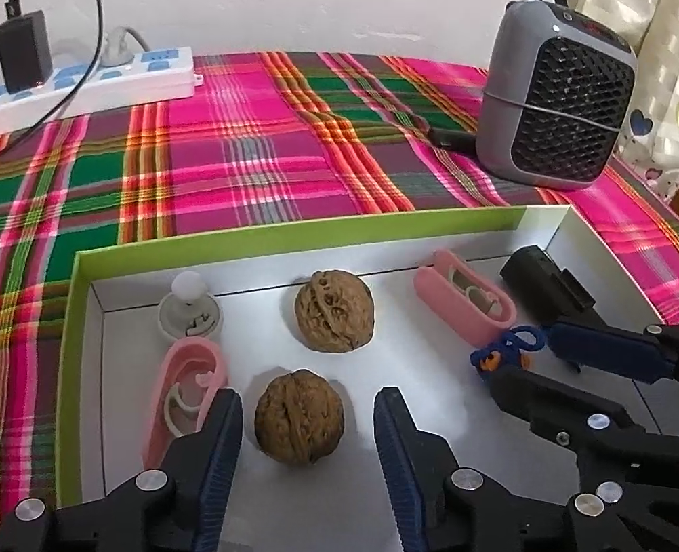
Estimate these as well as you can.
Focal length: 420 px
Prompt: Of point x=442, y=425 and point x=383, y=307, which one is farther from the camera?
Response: point x=383, y=307

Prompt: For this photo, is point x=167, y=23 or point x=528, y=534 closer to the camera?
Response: point x=528, y=534

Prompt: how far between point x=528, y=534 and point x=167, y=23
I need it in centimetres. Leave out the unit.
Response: 54.8

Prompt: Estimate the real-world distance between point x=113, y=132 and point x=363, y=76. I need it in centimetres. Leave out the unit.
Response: 24.8

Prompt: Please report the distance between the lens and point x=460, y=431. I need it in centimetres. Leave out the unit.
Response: 14.5

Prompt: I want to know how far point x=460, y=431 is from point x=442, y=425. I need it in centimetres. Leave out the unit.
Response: 0.8

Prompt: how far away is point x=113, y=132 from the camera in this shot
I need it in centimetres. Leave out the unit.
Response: 25.6

